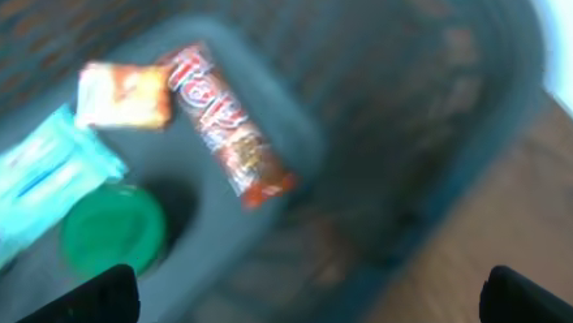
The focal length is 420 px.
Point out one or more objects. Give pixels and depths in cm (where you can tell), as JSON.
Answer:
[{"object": "green round lid", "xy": [116, 229], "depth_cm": 30.0}, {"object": "small orange packet", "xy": [121, 97], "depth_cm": 38.3}, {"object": "pale blue pack", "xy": [14, 194], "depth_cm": 34.4}, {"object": "red-orange snack bar", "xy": [228, 123], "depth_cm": 40.9}, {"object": "grey mesh basket", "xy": [447, 87]}]

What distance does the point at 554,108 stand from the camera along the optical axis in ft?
1.839

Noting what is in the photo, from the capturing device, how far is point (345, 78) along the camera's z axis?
1.179ft

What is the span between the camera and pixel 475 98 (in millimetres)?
239

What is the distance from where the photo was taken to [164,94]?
39.4 cm

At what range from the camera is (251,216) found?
40.1 centimetres

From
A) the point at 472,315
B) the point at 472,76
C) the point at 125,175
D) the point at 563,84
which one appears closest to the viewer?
the point at 472,76

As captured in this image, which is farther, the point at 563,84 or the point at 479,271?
the point at 563,84

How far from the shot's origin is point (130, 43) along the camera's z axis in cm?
41.3

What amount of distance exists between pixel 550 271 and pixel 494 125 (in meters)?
0.385

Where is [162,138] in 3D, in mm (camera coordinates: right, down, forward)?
(-117, -22, 406)

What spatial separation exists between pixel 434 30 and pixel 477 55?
3.4cm

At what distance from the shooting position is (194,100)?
1.341 feet

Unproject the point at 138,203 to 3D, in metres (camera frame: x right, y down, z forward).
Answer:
(-0.105, 0.030, 0.308)

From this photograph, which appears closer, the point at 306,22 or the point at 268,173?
the point at 306,22

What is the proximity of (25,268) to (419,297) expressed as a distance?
0.370 meters

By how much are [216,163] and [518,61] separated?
27.6 cm

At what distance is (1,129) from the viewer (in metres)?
0.374
